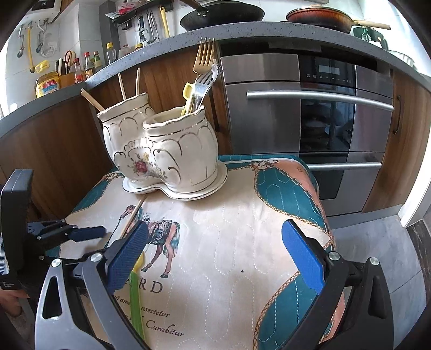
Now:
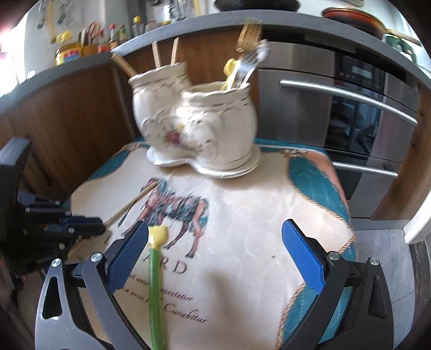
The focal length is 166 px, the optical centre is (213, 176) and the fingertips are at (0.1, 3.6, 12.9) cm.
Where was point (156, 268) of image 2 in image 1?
[136, 289]
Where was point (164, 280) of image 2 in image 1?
[143, 300]
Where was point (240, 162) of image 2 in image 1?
[206, 183]
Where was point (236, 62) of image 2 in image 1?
[192, 85]
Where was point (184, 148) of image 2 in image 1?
[152, 175]
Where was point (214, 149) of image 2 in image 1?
[177, 174]
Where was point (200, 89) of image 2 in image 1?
[160, 117]
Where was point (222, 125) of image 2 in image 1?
[181, 151]
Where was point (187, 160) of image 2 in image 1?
[158, 186]
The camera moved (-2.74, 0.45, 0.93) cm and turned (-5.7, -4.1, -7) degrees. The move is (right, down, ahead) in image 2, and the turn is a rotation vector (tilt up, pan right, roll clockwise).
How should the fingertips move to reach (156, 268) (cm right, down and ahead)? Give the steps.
Match in image 1: (136, 289)
Lens distortion: too large to triangulate
Depth ≈ 13.1 cm
Right of the camera ≈ -5.3 cm
Down from the camera ≈ 8.6 cm
Offset = (right, down, depth) - fingertips = (-5.3, 8.6, 13.1) - (0.1, 3.6, 12.9) = (-5.4, 5.0, 0.2) cm
Would the fingertips close on that exact spot? no
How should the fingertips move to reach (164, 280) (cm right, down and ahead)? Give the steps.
Match in image 1: (143, 300)
Lens distortion: too large to triangulate
Depth ≈ 12.3 cm
Right of the camera ≈ -4.4 cm
Down from the camera ≈ 9.4 cm
Offset = (right, down, depth) - fingertips = (-4.4, 9.4, 12.3) - (0.1, 3.6, 12.9) = (-4.5, 5.8, -0.6) cm
Would the fingertips close on that exact spot? no
